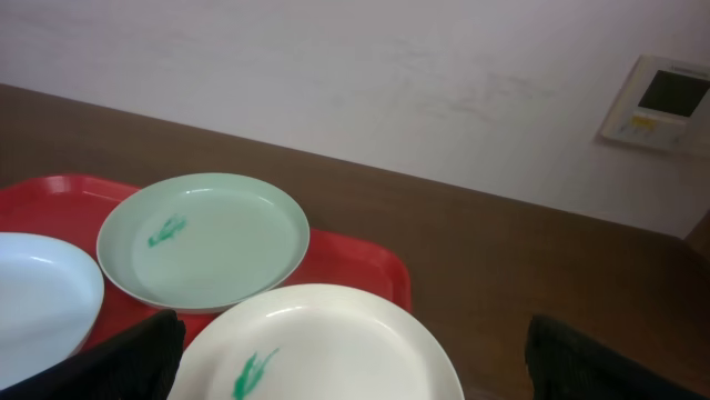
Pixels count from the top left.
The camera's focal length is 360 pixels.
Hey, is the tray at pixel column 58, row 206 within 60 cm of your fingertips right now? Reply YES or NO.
YES.
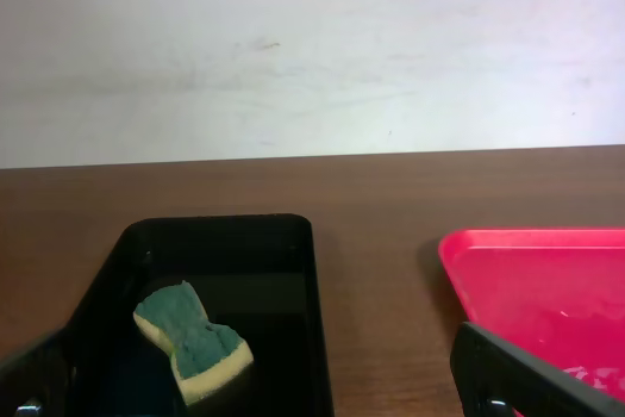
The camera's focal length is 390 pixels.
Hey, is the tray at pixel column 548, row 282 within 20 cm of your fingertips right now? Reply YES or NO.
NO.
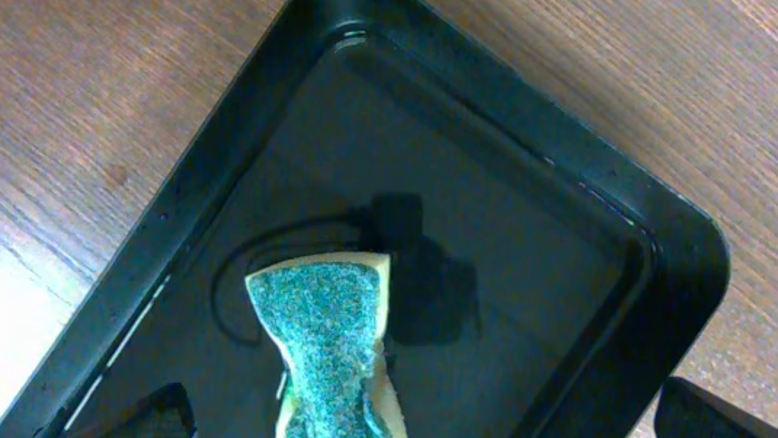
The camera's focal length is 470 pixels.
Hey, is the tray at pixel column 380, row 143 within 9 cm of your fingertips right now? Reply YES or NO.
NO.
